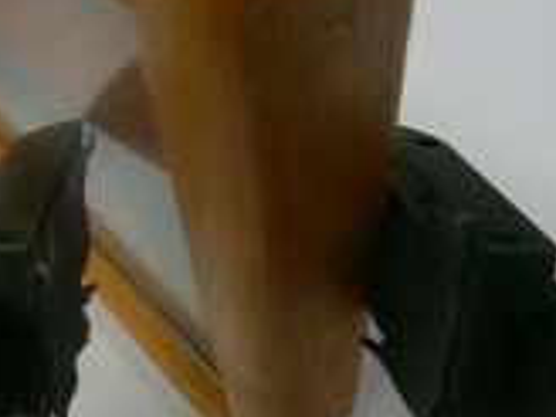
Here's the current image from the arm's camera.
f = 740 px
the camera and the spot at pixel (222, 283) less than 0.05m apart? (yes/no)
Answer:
No
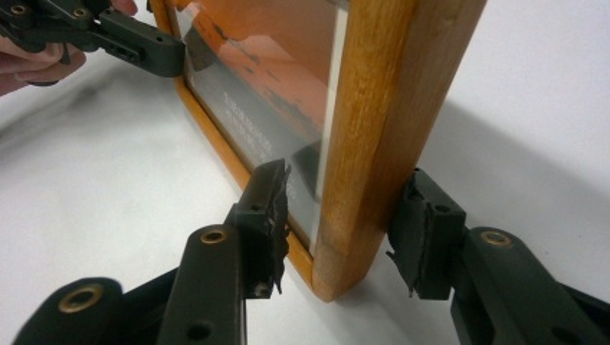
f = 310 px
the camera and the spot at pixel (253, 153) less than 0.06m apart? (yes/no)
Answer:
No
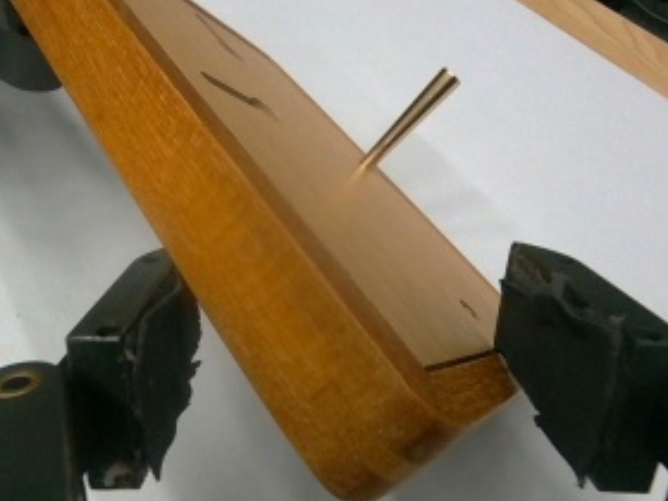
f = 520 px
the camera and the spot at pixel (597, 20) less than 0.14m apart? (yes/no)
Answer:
No
